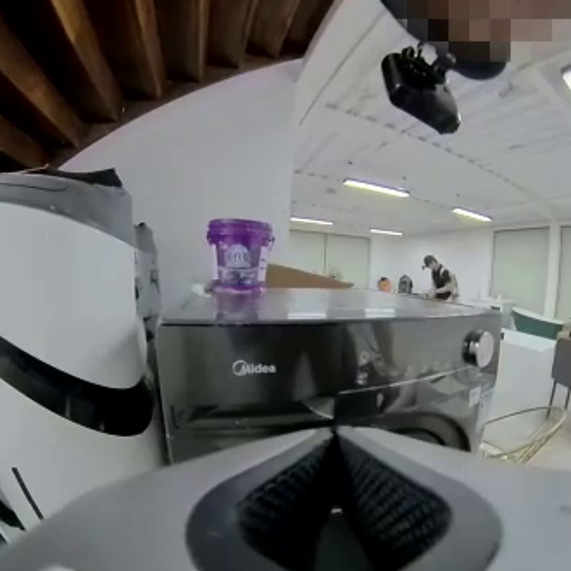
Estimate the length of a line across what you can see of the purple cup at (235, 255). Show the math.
Real span ≈ 13.1 cm
Edges: (213, 255), (268, 255)
Span in pixels = 268 − 213 = 55 px
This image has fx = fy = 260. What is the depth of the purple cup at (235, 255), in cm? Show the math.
Distance from the camera = focal length × real span / span in pixels = 260 × 13.1 / 55 = 61.9 cm
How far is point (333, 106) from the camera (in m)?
2.236
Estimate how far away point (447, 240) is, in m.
5.826
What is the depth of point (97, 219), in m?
0.346
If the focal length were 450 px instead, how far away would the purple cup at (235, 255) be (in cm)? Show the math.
Distance from the camera = focal length × real span / span in pixels = 450 × 13.1 / 55 = 107.2 cm
